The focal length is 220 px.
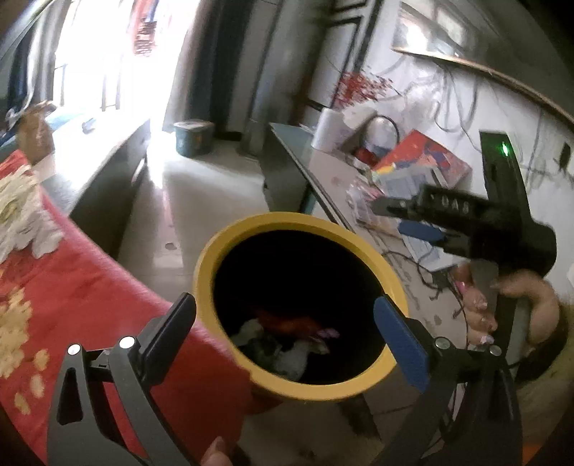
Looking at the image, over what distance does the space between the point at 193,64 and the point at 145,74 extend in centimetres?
78.8

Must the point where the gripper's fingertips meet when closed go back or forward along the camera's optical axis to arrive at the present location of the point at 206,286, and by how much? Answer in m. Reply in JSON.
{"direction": "forward", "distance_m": 0.083}

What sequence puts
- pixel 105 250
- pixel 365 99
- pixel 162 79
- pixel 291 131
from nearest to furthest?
1. pixel 105 250
2. pixel 365 99
3. pixel 291 131
4. pixel 162 79

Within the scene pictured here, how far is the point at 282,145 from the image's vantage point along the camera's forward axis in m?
0.916

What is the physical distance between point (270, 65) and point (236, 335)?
1699 mm

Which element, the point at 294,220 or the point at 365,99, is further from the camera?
the point at 365,99

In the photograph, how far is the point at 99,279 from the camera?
0.115 meters

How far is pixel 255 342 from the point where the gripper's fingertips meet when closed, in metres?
0.269

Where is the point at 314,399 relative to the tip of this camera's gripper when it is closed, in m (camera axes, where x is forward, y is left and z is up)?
(0.015, -0.024, -0.102)

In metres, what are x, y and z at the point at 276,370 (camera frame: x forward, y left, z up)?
(0.309, 0.016, -0.220)

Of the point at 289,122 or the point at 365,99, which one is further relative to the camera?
the point at 289,122

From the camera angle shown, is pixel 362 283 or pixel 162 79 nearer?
pixel 362 283

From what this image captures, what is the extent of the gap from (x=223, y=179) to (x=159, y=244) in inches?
26.59

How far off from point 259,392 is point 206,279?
0.126 meters

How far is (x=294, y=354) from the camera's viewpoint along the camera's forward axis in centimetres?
34.9

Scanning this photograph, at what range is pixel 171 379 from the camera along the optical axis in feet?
0.290

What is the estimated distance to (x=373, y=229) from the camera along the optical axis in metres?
0.523

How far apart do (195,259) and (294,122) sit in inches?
54.51

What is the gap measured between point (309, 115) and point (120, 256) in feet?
5.150

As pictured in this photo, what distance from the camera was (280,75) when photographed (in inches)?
51.62

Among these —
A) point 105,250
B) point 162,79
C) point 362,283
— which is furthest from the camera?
point 162,79

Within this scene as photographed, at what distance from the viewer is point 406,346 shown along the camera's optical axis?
0.070m

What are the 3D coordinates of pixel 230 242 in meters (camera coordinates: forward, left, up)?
(0.275, 0.071, -0.009)

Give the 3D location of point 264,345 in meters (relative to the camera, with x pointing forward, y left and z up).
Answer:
(0.346, 0.037, -0.190)

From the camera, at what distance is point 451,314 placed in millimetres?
365

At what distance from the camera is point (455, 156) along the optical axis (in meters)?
0.537

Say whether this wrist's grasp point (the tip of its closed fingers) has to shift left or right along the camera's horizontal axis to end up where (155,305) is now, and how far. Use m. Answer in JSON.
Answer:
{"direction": "left", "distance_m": 0.086}
